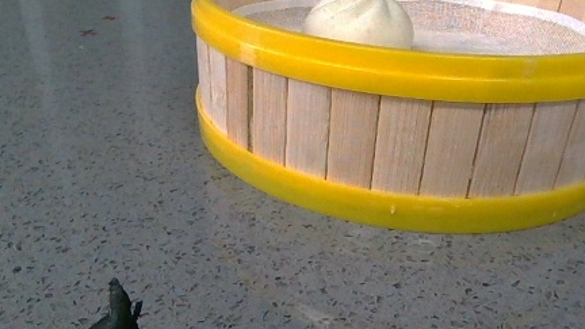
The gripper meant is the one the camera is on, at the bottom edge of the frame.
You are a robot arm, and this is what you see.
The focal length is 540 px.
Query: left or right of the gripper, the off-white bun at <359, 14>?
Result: Right, that's it.
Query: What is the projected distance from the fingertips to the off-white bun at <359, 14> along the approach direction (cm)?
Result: Still 19.7 cm.
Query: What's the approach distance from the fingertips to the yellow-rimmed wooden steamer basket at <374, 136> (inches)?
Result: That'd be 4.1 in.
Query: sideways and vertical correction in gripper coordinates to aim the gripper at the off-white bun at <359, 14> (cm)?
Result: Shift 1.6 cm right and 2.2 cm up.
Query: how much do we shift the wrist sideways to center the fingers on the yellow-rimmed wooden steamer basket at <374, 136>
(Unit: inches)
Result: Close to 0.6 in right.
